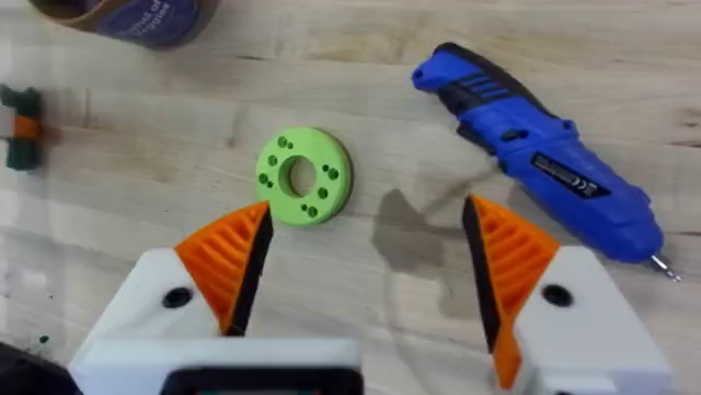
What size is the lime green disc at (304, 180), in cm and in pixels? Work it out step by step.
Actual size ≈ 8.5 cm
Endpoints: (304, 127), (304, 224)
Size in pixels = 224 - 127 = 97 px
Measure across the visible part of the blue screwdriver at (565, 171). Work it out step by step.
Actual size ≈ 19.7 cm
Endpoints: (433, 55), (657, 251)
Size in pixels = √((657 - 433)² + (251 - 55)²) = 298 px
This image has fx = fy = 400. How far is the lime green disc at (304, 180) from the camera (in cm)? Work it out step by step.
Distance = focal length · actual size / size in pixels = 400 · 8.5 / 97 = 35.1 cm
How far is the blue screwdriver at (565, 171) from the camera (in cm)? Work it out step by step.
Distance = focal length · actual size / size in pixels = 400 · 19.7 / 298 = 26.4 cm
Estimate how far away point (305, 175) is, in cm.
37.1
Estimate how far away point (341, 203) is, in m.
0.353
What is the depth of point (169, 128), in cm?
42.7
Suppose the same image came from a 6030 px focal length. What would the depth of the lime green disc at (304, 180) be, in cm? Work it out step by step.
Distance = focal length · actual size / size in pixels = 6030 · 8.5 / 97 = 528.4 cm
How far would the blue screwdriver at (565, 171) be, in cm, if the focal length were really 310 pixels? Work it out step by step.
Distance = focal length · actual size / size in pixels = 310 · 19.7 / 298 = 20.5 cm
